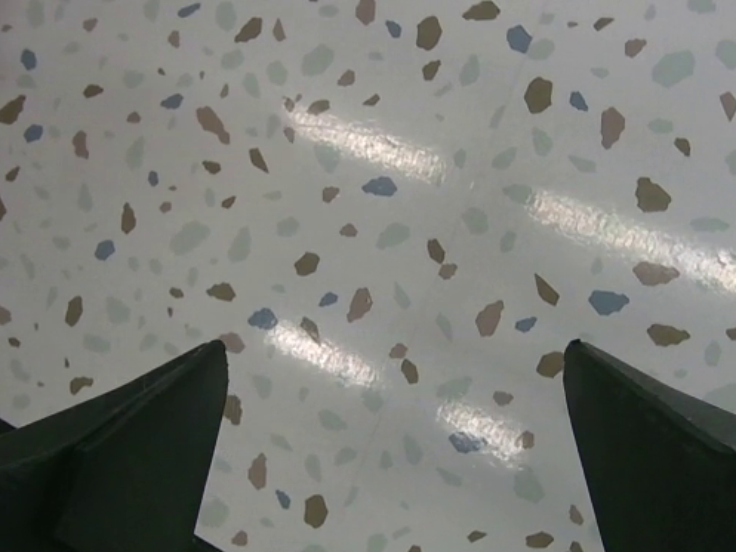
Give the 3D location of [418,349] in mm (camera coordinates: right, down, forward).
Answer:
(27, 40, 315)

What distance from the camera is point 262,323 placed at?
34.4 cm

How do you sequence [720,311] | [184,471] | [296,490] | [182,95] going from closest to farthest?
1. [184,471]
2. [720,311]
3. [296,490]
4. [182,95]

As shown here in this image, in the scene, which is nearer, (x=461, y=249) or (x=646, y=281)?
(x=646, y=281)

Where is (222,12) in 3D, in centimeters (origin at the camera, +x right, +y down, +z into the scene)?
(-8.8, -16.1, 36.1)

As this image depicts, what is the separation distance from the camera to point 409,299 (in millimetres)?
317

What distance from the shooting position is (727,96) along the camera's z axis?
0.896ft

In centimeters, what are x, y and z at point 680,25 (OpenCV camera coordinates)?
(15.5, -12.4, 28.1)

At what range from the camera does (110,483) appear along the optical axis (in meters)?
0.091

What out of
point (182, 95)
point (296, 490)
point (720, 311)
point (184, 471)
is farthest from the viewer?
point (182, 95)

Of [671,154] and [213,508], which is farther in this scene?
[213,508]

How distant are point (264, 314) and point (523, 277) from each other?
5.89 inches

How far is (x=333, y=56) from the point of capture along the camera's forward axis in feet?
1.107

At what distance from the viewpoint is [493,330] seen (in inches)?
11.92

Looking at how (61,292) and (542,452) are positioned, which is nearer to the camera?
(542,452)

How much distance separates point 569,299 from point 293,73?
20.3cm

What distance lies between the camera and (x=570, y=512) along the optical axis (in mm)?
287

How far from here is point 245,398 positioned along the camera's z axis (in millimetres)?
345

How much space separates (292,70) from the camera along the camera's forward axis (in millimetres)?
345

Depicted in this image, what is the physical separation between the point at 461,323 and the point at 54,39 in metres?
0.331

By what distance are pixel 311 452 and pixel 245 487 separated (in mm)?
48

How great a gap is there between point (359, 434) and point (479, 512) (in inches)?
3.01

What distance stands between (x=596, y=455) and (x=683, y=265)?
19.1cm
